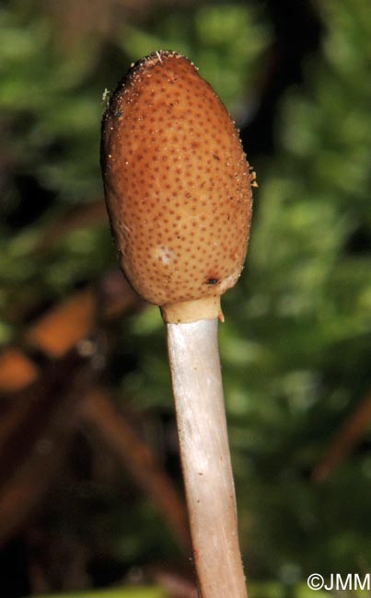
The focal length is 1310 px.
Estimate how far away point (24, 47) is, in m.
0.104
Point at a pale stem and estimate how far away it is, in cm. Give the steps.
Pixel: (205, 458)
Edges: (189, 323), (222, 596)
Apparent size = √((222 - 189)² + (596 - 323)²) = 275 px
Actual size ≈ 1.2 cm
Depth = focal length × actual size / apparent size = 1310 × 1.2 / 275 = 5.7 cm
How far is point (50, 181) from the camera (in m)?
0.103
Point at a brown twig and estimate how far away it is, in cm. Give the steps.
Pixel: (135, 461)
Edges: (89, 393), (189, 547)
Apparent size = √((189 - 89)² + (547 - 393)²) = 184 px
Actual size ≈ 1.1 cm
Depth = focal length × actual size / apparent size = 1310 × 1.1 / 184 = 7.8 cm
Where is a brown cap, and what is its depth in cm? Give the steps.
Pixel: (175, 188)
Edges: (156, 53), (193, 320)
Apparent size = √((193 - 156)² + (320 - 53)²) = 270 px
Actual size ≈ 1.1 cm
Depth = focal length × actual size / apparent size = 1310 × 1.1 / 270 = 5.3 cm
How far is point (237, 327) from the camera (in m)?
0.087
